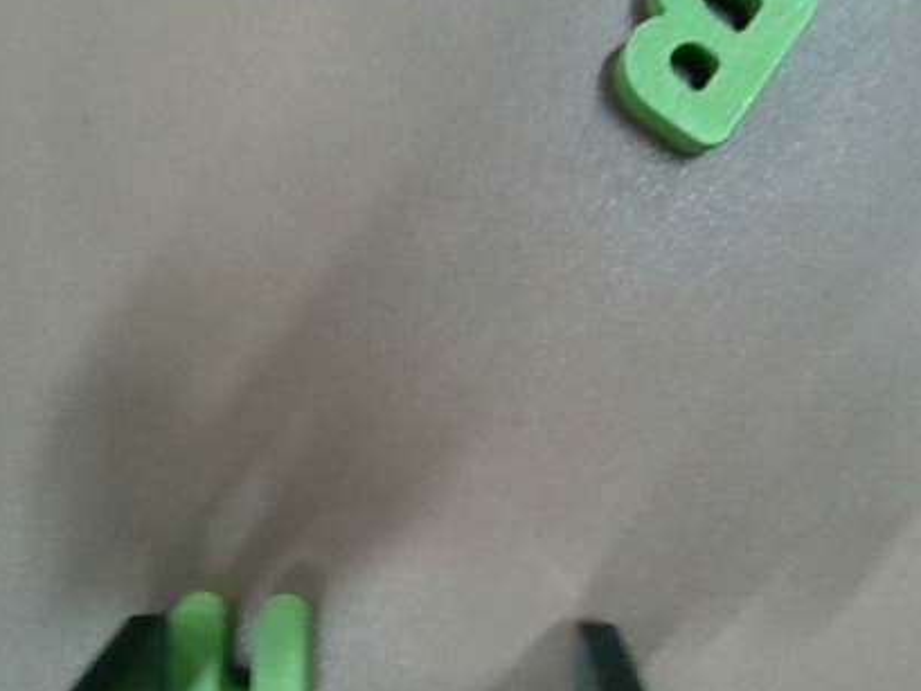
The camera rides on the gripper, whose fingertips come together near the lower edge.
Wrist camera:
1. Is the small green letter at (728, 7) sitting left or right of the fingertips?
right
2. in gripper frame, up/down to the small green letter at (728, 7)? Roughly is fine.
up 5 inches
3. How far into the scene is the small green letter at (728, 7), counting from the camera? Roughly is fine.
6 inches
